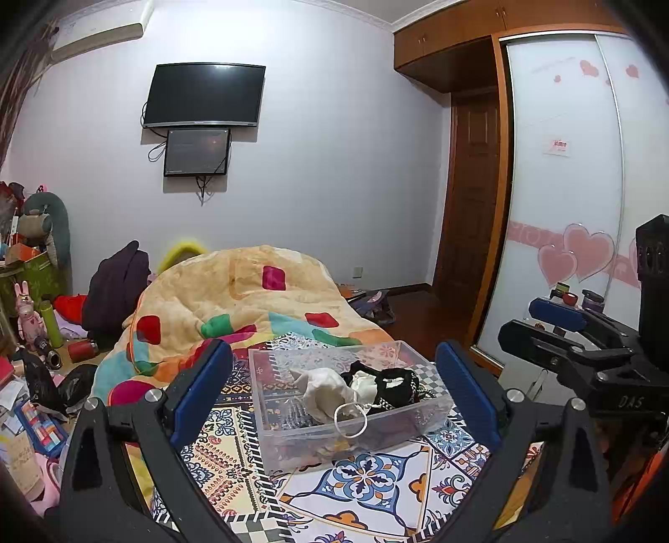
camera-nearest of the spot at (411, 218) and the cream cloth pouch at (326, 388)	The cream cloth pouch at (326, 388).
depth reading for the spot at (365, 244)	2.05 m.
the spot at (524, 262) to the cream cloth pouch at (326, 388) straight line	1.28 m.
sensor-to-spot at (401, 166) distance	1.97 m.
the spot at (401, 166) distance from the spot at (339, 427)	2.10 m.
